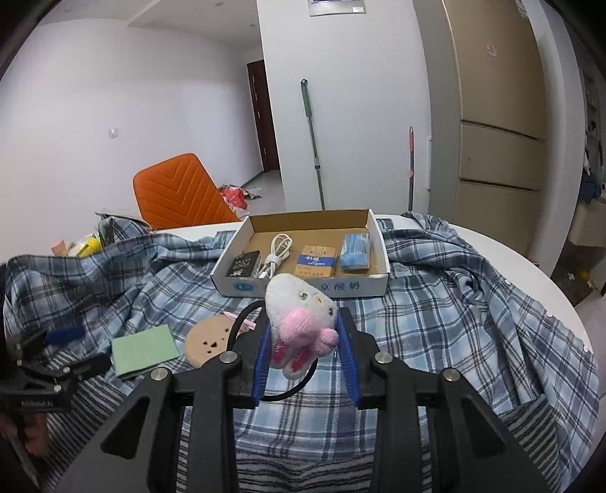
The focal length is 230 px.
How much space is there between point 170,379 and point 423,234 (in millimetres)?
374

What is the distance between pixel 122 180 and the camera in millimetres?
1420

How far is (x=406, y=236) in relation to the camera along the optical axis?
0.362 metres

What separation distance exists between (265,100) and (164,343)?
421.5 cm

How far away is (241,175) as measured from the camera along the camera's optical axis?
339.6cm

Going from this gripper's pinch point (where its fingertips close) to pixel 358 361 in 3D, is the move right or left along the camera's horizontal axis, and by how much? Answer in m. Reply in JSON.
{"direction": "right", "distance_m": 0.019}

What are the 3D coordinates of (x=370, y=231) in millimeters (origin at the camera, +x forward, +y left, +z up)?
(405, -124, 40)

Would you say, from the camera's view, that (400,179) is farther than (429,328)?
Yes

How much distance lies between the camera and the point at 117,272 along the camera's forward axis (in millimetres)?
344

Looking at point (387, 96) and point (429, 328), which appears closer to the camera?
point (429, 328)

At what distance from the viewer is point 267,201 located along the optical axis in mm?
2859

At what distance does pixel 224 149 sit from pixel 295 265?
3128 millimetres

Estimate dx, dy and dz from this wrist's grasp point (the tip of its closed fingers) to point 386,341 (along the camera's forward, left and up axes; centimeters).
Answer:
(10.6, -9.3, -6.2)

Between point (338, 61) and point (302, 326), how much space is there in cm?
144.4

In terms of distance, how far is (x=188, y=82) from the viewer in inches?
75.91

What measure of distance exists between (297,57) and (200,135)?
6.021 ft

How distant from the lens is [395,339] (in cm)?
23.4

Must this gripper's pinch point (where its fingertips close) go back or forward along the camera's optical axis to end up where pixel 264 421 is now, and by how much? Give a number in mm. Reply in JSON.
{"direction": "forward", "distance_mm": 44}

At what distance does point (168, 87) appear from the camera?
65.62 inches

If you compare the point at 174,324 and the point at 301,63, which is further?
the point at 301,63

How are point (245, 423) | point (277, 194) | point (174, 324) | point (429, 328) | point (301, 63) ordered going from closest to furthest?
1. point (245, 423)
2. point (429, 328)
3. point (174, 324)
4. point (301, 63)
5. point (277, 194)

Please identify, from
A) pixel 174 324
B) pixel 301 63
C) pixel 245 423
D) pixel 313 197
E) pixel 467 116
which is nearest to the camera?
pixel 245 423

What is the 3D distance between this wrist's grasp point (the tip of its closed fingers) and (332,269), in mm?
207

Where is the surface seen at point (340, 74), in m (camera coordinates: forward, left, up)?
(1.029, -0.221, 1.020)

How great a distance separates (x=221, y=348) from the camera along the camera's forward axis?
0.233m

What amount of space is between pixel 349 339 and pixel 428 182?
1.482 meters

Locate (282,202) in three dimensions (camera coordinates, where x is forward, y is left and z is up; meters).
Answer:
(2.776, 0.234, 0.617)
